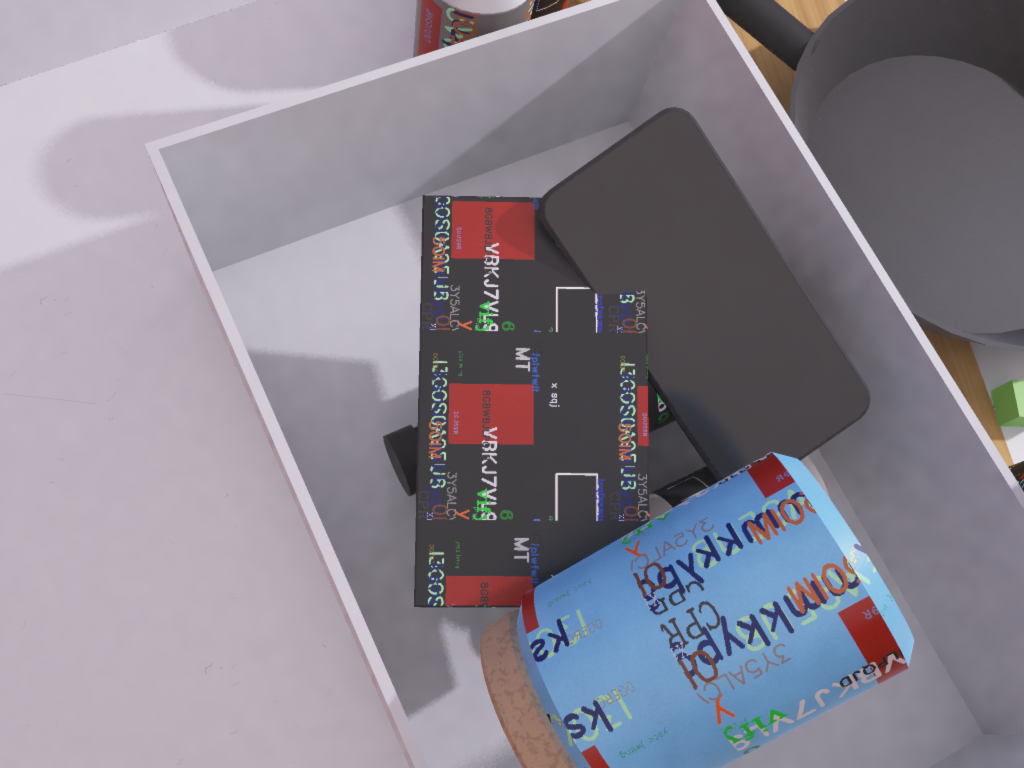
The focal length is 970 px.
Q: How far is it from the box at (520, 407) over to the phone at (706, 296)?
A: 8.8 cm
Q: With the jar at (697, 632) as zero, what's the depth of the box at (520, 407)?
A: 8.9 cm
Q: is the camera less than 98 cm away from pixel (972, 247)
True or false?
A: true
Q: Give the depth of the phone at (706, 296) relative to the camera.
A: 39.0 cm
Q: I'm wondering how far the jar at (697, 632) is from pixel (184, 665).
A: 25.5 cm
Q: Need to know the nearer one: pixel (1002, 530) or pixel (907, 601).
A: pixel (1002, 530)
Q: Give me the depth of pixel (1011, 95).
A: 60.2 cm
